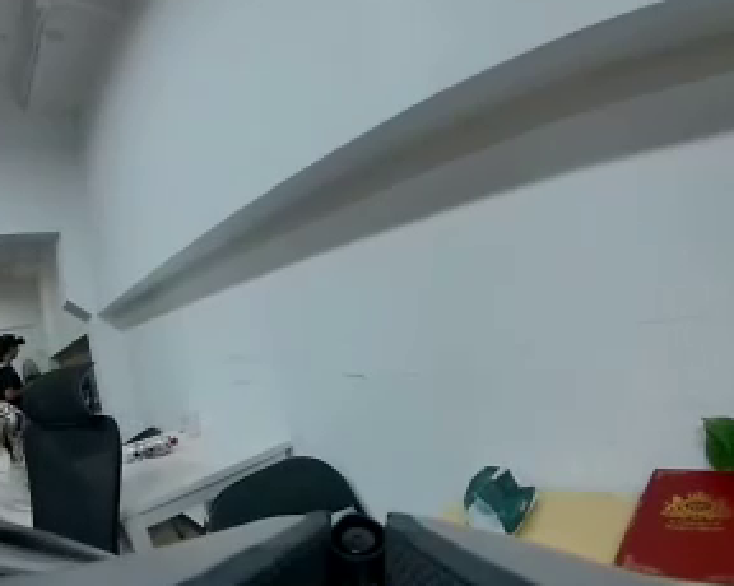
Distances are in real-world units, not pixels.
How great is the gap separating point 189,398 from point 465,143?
173.9 centimetres

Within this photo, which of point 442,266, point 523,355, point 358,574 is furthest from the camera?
point 442,266

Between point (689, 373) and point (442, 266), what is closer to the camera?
point (689, 373)

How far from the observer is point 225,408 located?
154.5cm

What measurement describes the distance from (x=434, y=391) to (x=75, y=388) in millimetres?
925

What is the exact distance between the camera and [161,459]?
1216 mm

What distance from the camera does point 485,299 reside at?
0.766 m

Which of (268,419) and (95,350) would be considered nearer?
(268,419)

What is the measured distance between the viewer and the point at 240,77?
1.002 m

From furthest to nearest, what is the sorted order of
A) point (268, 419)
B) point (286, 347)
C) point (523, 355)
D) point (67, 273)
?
1. point (67, 273)
2. point (268, 419)
3. point (286, 347)
4. point (523, 355)

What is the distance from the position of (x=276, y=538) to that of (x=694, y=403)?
0.727 metres

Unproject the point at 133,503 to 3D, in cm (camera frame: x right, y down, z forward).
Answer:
(-64.4, 57.1, 86.6)

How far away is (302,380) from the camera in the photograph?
46.43 inches

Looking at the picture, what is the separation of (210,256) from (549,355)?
1294 mm

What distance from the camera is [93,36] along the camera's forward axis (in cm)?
190.5

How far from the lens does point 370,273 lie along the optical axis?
95.6 centimetres

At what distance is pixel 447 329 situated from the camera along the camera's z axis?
830 mm

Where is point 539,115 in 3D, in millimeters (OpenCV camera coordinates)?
(319, -332, 658)

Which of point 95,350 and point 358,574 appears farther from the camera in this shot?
point 95,350

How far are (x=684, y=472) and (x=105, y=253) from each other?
2749 mm

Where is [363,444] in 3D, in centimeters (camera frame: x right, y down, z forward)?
(-1.0, 42.6, 102.8)

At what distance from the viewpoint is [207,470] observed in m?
1.066

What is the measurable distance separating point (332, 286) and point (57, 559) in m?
0.945
